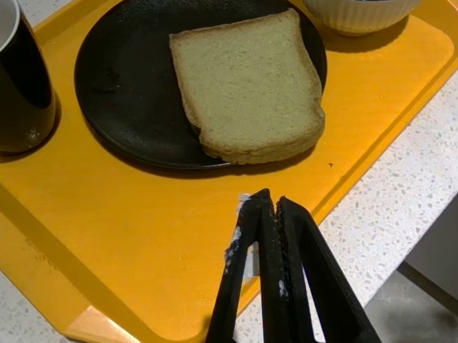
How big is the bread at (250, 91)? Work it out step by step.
Actual size ~ 10.4 cm
Opposite edges: (184, 106), (318, 77)
Size in the image = sqrt((318 - 184)**2 + (106 - 77)**2) = 137 px
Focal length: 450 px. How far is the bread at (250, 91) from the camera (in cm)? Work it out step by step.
Depth = focal length * actual size / size in the image = 450 * 10.4 / 137 = 34.2 cm
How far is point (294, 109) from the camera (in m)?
0.329
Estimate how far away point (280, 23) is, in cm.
36.9
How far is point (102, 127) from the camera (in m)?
0.341
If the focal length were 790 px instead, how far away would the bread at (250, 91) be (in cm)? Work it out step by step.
Depth = focal length * actual size / size in the image = 790 * 10.4 / 137 = 60.0 cm
